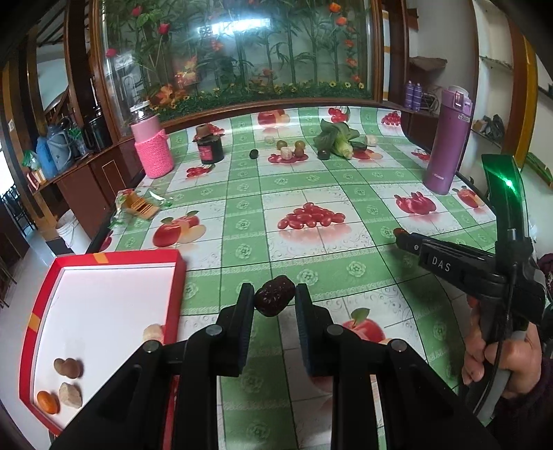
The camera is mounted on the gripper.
1. Looking at the dark fruit at <275, 294>, how wide is it?
2.6 centimetres.
